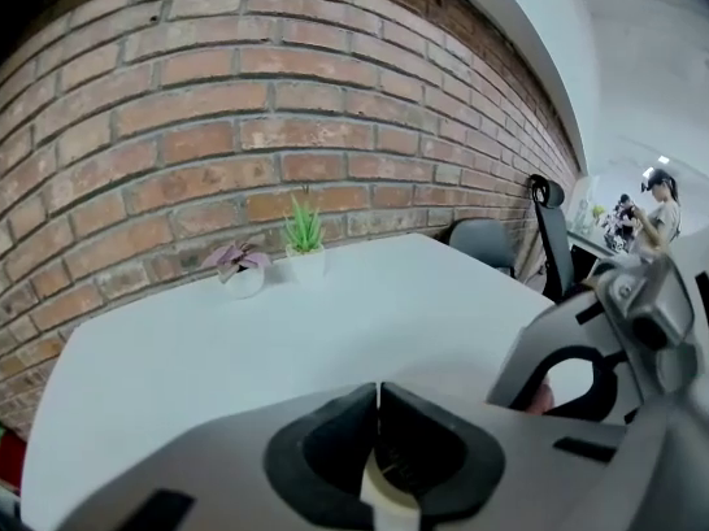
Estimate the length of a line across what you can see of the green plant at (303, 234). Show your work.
Real span ≈ 6.8 cm
Edge pixels: (301, 253), (307, 204)
Span in the image = √((307 − 301)² + (253 − 204)²) = 49 px
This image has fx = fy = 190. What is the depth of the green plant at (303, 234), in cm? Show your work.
Distance = focal length × real span ÷ span in the image = 190 × 6.8 ÷ 49 = 26.4 cm
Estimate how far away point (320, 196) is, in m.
0.329
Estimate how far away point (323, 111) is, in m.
0.251
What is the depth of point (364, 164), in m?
0.341
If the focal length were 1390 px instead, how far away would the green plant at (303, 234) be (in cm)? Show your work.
Distance = focal length × real span ÷ span in the image = 1390 × 6.8 ÷ 49 = 192.9 cm
